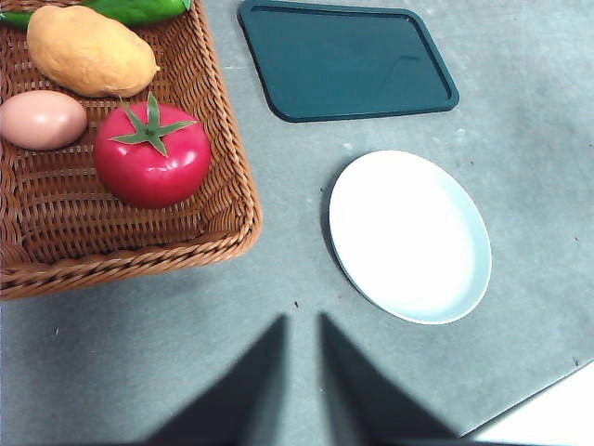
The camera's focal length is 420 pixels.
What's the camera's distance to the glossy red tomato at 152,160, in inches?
11.4 inches
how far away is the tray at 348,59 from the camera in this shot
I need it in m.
0.519 metres
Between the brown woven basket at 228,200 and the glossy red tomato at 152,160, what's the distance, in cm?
6.8 centimetres
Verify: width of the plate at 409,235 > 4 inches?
yes
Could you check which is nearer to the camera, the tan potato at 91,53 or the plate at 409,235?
the tan potato
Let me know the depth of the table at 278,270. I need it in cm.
37.7 centimetres
